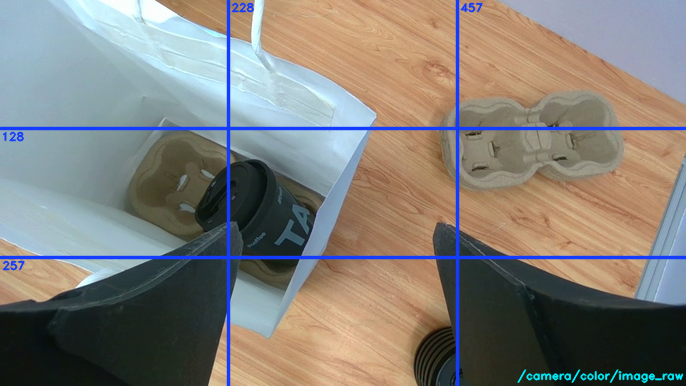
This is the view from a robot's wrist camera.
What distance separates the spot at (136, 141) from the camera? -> Estimated at 0.355 m.
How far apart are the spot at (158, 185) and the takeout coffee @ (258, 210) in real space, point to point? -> 0.161 m
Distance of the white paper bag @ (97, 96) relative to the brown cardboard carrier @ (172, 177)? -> Around 0.139 m, point to point.
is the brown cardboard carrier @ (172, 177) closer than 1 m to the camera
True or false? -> true
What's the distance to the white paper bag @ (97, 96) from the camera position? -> 0.274 m.
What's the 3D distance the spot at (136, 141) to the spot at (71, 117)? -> 0.094 m
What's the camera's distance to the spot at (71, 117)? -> Somewhere near 0.261 m.
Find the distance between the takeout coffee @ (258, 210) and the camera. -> About 0.298 m from the camera.
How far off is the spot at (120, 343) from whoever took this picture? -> That's 0.069 m.
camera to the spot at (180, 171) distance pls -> 0.410 m, roughly.
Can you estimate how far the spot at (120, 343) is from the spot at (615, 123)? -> Roughly 0.519 m.
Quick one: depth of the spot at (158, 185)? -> Its depth is about 0.386 m.
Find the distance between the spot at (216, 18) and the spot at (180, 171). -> Close to 0.218 m.
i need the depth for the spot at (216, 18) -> Maybe 0.463 m.
